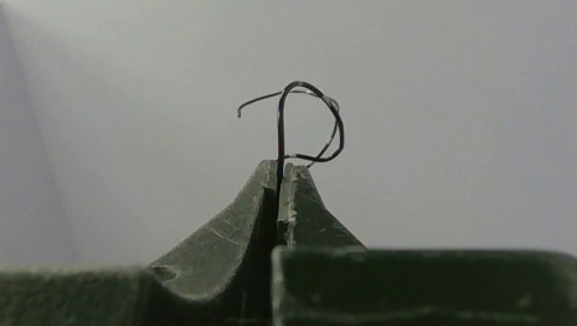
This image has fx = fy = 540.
farther of the spot at pixel [519, 234] and the spot at pixel [53, 198]: The spot at pixel [53, 198].
further back: the spot at pixel [557, 156] or the spot at pixel [119, 207]: The spot at pixel [119, 207].
closest to lens, the spot at pixel [539, 166] or the spot at pixel [186, 265]: The spot at pixel [186, 265].
distance from the spot at pixel [186, 265] to the spot at pixel [539, 166]: 65 cm.
the spot at pixel [51, 144] range from camera: 98 cm.
